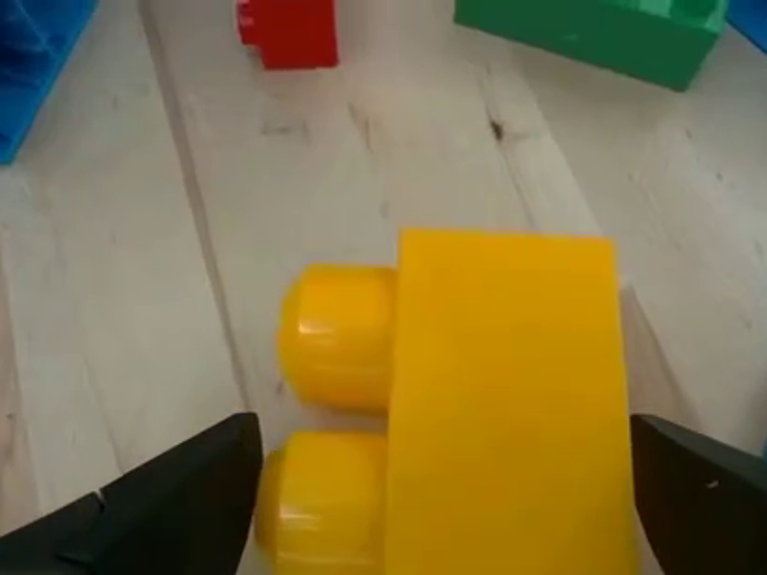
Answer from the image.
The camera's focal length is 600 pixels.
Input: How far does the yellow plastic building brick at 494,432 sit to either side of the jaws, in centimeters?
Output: right by 0.6 cm
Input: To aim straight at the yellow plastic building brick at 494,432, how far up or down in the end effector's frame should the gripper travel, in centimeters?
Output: up by 0.9 cm
